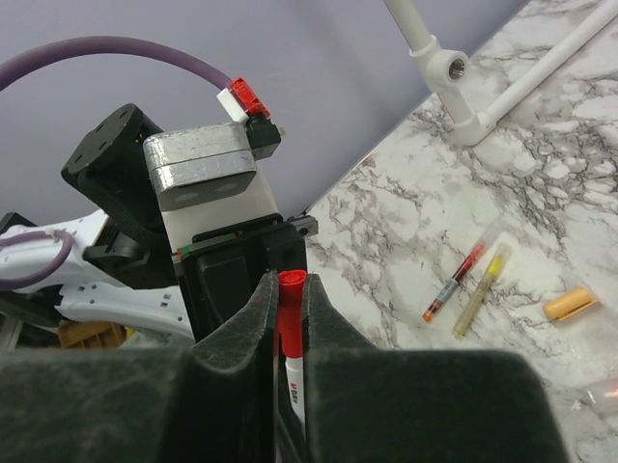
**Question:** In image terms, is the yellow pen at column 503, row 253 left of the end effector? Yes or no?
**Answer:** no

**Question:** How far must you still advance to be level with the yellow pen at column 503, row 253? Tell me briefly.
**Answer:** Still 7.1 inches.

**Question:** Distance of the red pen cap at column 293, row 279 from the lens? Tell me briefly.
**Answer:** Approximately 5.7 inches.

